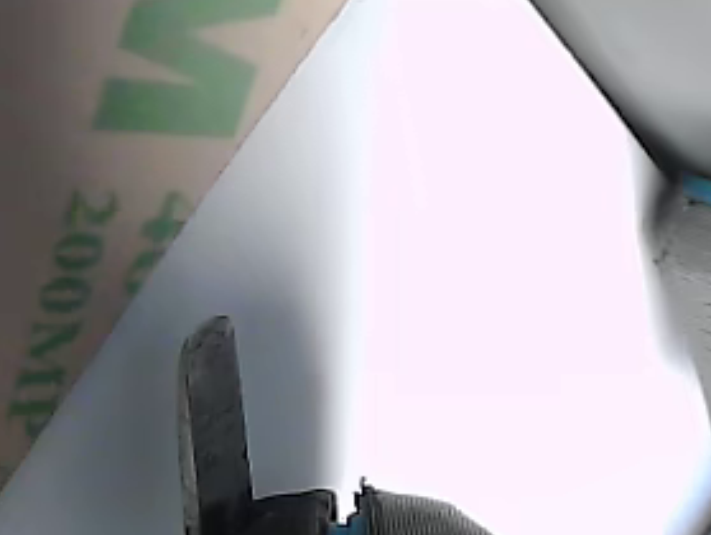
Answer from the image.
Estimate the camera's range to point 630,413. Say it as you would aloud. Seven inches
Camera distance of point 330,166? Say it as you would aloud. Five inches
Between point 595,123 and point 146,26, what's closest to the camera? Point 146,26
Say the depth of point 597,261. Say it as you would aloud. Six inches
